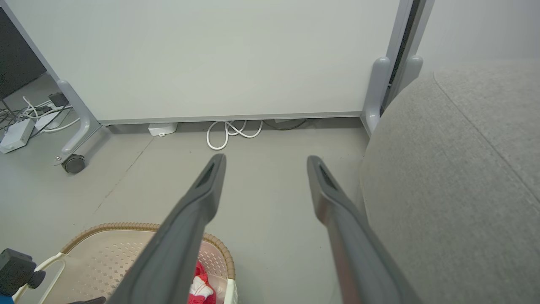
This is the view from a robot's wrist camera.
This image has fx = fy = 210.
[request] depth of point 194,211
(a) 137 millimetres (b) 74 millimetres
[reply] b
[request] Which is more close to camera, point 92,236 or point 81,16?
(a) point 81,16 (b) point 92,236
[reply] b
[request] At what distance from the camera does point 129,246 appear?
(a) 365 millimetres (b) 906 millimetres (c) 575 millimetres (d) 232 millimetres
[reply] a
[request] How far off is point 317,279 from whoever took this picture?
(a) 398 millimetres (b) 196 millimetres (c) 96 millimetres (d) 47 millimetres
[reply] a
